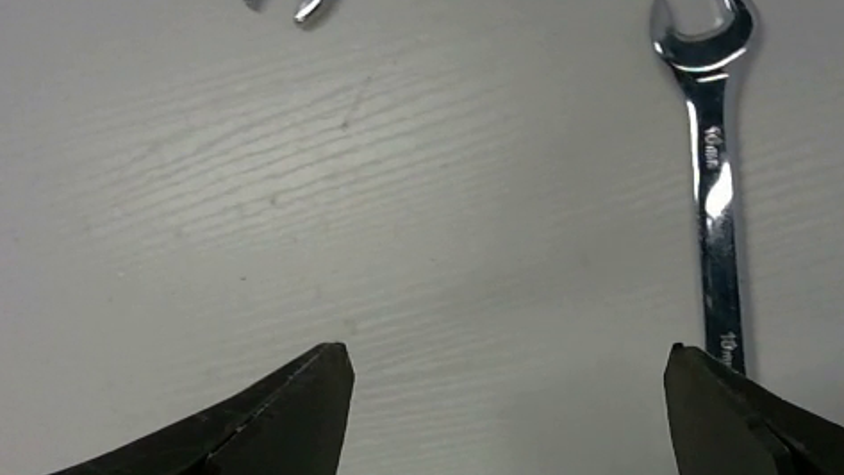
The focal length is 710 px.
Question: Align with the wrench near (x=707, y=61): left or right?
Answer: Right

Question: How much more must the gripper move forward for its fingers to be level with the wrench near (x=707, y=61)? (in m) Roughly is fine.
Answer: 0.11 metres

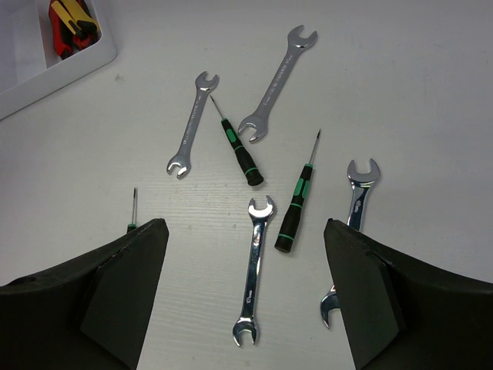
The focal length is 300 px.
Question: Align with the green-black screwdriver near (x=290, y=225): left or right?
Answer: Right

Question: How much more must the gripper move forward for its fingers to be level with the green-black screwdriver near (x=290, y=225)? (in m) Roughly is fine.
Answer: 0.09 metres

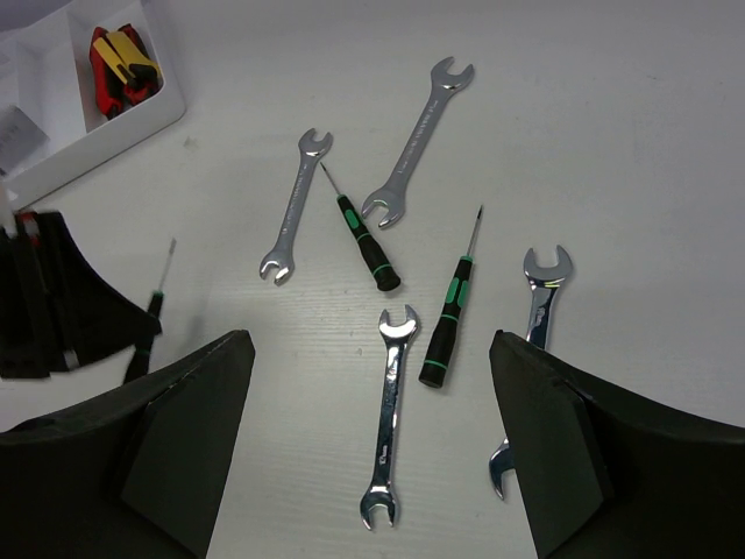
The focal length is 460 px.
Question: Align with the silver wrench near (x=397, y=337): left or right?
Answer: Right

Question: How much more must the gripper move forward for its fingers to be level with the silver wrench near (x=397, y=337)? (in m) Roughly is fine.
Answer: 0.10 metres

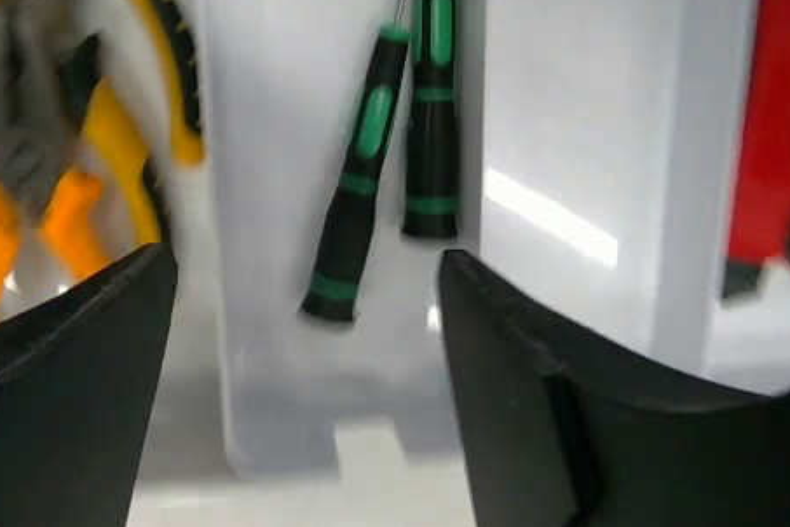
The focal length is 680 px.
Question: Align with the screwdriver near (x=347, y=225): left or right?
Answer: Right

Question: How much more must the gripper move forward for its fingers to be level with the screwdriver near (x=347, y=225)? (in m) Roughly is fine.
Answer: 0.05 metres

